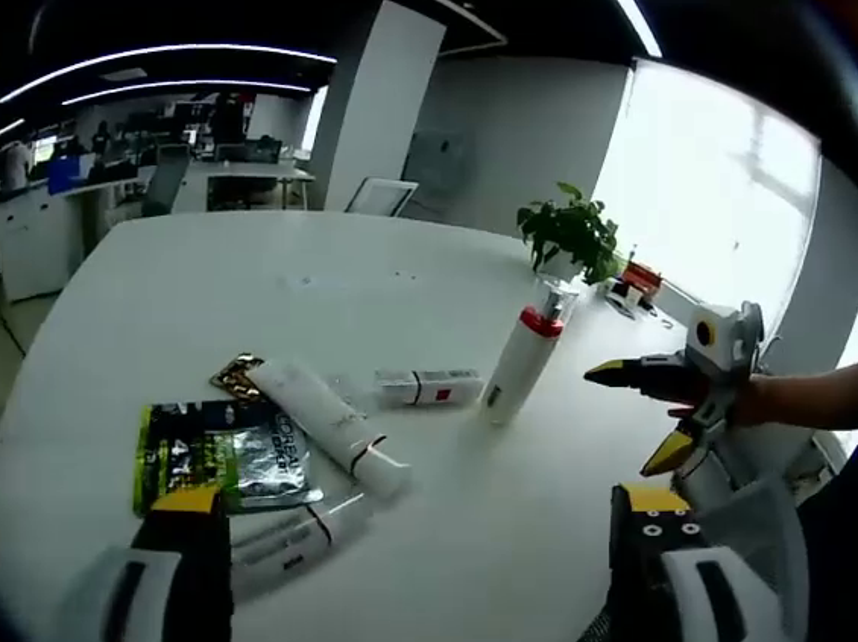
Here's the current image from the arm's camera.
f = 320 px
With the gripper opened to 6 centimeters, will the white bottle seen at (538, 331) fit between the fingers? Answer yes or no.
yes
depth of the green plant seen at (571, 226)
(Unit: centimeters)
The depth is 89.3 centimeters.
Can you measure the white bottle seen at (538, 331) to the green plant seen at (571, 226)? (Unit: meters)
I'd say 0.801 meters.
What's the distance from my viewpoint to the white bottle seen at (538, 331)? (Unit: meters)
Maybe 0.287 meters.
